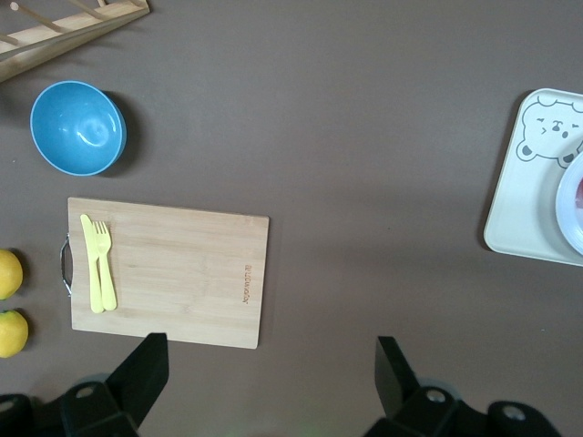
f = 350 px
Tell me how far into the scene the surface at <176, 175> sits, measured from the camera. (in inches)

That's 22.6 inches.

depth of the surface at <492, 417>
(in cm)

I'd estimate 9.7 centimeters.

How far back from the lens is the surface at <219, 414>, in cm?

The depth is 66.5 centimeters.

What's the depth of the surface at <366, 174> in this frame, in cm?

Roughly 57.4 centimeters from the viewpoint.

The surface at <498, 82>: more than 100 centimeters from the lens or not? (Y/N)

N

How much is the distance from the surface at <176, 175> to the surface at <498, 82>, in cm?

Just about 53.1 centimeters.

